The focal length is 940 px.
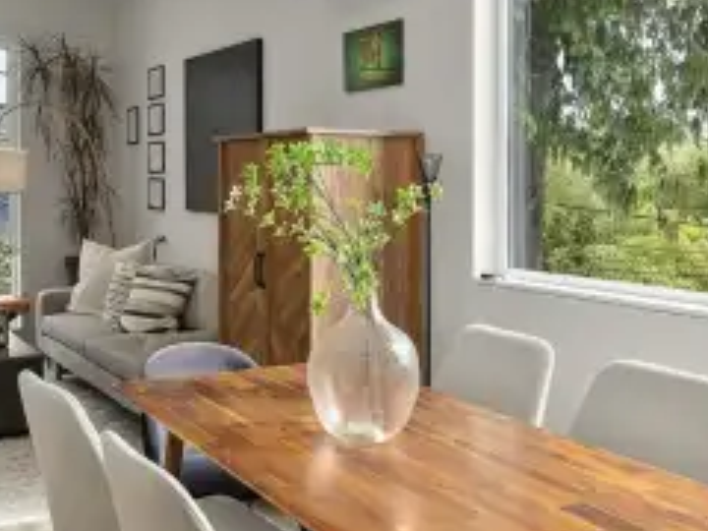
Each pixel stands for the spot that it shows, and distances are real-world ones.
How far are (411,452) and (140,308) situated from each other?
10.9 ft

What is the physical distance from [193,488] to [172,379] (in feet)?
1.11

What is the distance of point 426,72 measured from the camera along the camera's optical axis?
3.99 m

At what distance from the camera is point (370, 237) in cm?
226

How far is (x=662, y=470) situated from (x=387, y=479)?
24.5 inches

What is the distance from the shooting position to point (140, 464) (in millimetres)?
1525

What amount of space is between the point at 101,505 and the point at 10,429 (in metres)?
2.88

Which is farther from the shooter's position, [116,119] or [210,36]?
[116,119]

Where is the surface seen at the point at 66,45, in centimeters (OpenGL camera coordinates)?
(-216, 164, -671)

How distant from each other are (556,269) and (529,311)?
0.22 meters

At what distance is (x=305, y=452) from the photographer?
82.2 inches

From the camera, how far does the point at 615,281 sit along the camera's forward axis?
3458 mm

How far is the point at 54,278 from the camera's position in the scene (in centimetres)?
688

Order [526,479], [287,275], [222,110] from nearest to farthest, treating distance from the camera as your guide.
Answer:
[526,479] < [287,275] < [222,110]

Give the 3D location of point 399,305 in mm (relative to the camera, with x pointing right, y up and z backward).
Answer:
(167, -155, -3967)

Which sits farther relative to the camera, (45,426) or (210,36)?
(210,36)

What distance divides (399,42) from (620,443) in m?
2.22

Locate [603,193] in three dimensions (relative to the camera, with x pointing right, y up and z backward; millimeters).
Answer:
(863, 268, -3506)

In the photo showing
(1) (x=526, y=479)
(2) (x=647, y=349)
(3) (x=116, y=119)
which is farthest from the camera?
(3) (x=116, y=119)

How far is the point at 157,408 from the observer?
7.98 ft

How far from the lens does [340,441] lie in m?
2.16

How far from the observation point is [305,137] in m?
3.82

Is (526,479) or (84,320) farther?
(84,320)
